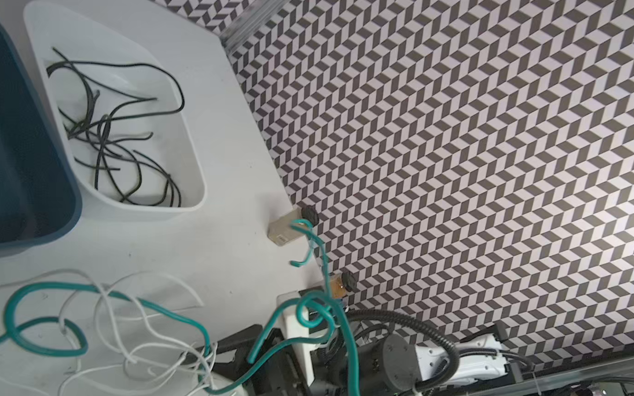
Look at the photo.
If you measured straight from point (334, 257) to point (427, 117) with a ruler, what would you get?

387 mm

If you measured straight from point (459, 111) to point (410, 199) with a ruler, what would you get?

199 mm

If you measured straight from point (302, 51) to point (537, 123) with a ruler, what would you get?

540 mm

Compared with point (410, 199), is point (302, 51) closer to the camera?

nope

Point (334, 257) nearer to the lens than point (509, 14)?

nope

depth from camera for point (427, 117)

672 mm

